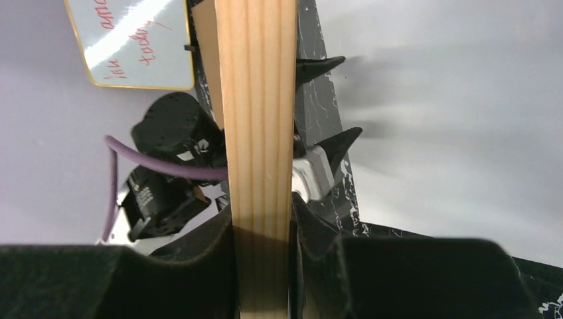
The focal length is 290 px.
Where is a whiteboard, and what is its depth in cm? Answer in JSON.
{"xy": [131, 32], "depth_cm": 70.8}
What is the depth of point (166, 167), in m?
0.252
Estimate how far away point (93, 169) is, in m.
0.795
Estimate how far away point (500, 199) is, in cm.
27.9
